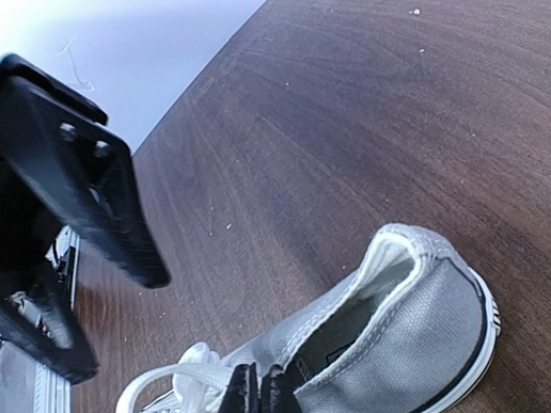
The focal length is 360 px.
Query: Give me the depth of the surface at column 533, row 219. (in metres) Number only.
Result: 0.134
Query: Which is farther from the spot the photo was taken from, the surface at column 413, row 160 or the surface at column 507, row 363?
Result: surface at column 413, row 160
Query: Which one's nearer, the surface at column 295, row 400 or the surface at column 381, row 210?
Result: surface at column 295, row 400
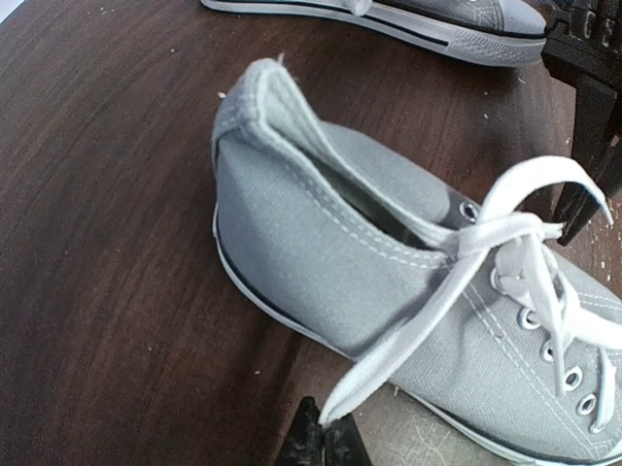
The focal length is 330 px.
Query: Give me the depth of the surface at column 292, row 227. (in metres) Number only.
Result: 0.081
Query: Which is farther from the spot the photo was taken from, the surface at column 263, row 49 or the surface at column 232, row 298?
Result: surface at column 263, row 49
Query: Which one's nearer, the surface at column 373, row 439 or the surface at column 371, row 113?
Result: surface at column 373, row 439
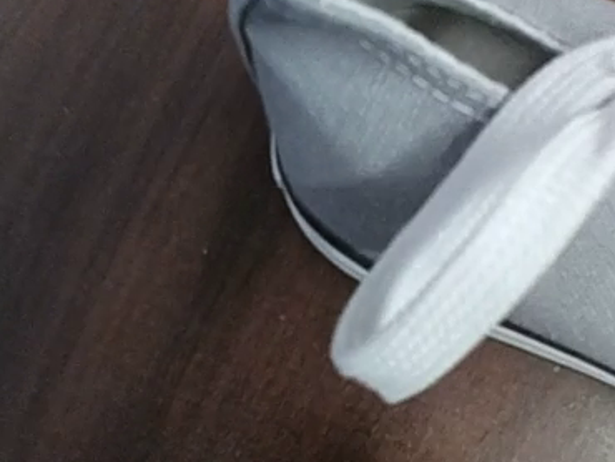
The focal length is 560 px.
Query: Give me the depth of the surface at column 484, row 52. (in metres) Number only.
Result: 0.072
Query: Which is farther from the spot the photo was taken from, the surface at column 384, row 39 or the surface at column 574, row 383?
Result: surface at column 574, row 383
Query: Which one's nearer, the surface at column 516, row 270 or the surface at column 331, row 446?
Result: surface at column 516, row 270
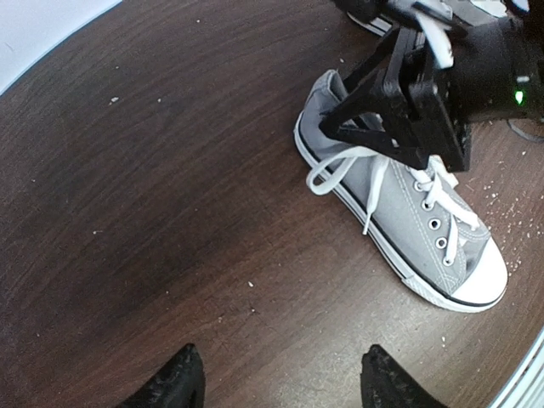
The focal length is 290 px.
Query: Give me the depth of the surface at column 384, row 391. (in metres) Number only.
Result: 0.073
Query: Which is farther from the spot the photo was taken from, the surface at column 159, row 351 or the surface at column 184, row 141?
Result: surface at column 184, row 141
